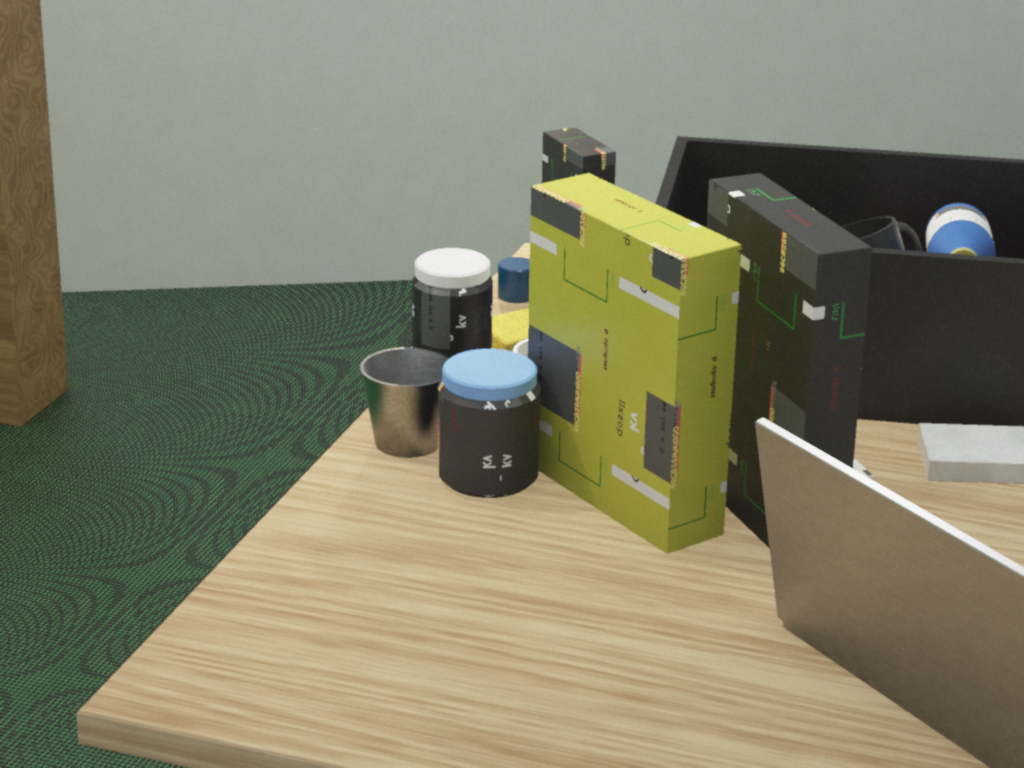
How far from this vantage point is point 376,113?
4.68 m

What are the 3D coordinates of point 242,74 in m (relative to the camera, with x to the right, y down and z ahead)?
(-0.553, -0.635, 4.608)

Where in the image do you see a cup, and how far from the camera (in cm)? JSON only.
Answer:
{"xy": [404, 399], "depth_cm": 201.1}

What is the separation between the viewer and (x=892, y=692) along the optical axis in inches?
66.12

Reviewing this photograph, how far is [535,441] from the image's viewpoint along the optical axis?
1977mm

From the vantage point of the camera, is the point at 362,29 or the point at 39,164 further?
the point at 362,29

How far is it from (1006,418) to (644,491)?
16.44 inches

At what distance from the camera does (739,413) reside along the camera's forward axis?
1.92 m

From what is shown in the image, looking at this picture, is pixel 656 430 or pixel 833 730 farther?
pixel 656 430

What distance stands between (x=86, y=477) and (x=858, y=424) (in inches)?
84.47

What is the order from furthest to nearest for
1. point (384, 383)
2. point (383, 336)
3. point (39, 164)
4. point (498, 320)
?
point (383, 336), point (39, 164), point (498, 320), point (384, 383)

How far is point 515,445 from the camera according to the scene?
1.96m

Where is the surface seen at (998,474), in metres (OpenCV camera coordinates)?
(0.436, 0.081, 2.014)

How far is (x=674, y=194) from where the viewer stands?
2.25m

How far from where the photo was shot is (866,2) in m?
4.72

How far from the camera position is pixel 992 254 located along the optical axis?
7.084 ft

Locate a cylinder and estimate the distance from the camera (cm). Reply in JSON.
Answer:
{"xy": [513, 280], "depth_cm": 237.2}

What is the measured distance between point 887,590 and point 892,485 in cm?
39.5

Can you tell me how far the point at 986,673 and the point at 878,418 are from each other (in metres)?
0.59
